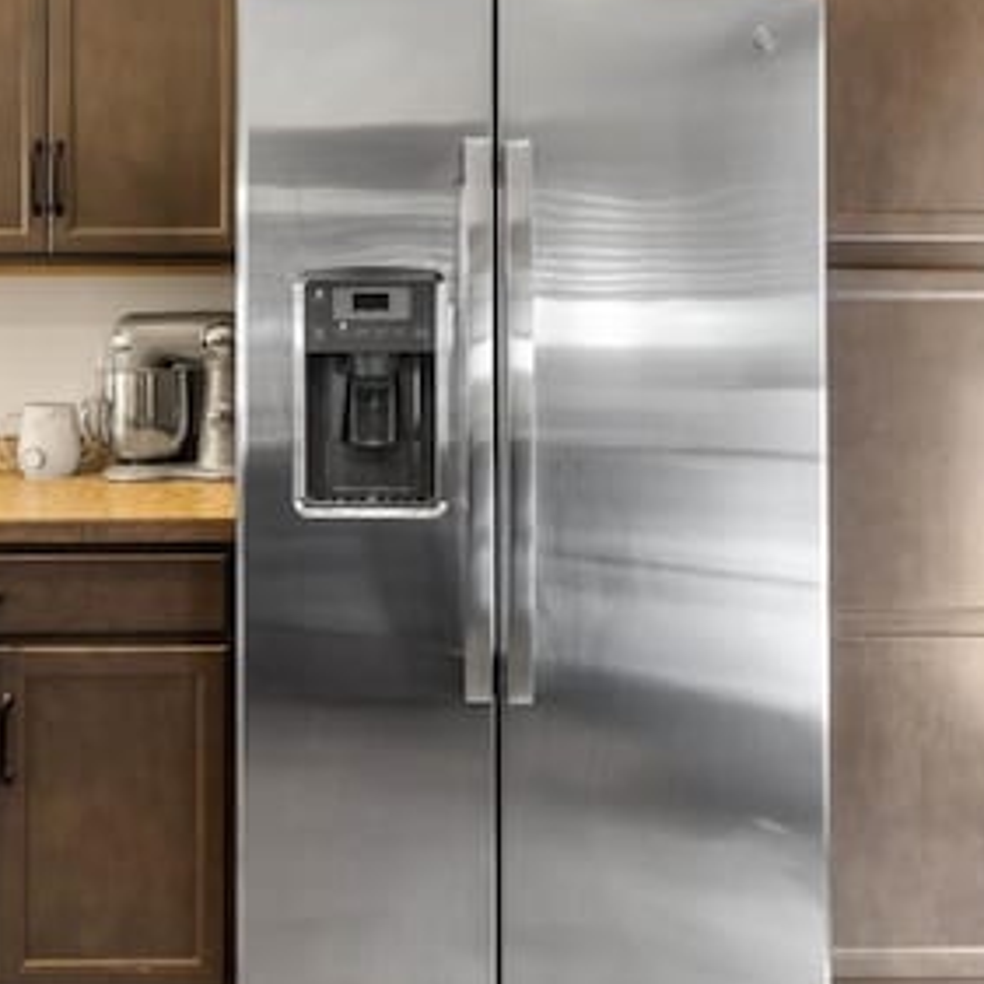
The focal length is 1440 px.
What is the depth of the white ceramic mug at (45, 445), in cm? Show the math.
Edge pixels: (49, 401), (49, 479)
Physical span ≈ 17.1 cm
Span in pixels = 479 − 401 = 78 px
Distance = focal length × physical span ÷ span in pixels = 1440 × 17.1 ÷ 78 = 315.7 cm
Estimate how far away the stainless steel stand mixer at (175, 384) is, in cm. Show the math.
Edge pixels: (167, 311), (167, 477)
Physical span ≈ 35.8 cm
Span in pixels = 477 − 311 = 166 px
Distance = focal length × physical span ÷ span in pixels = 1440 × 35.8 ÷ 166 = 310.6 cm
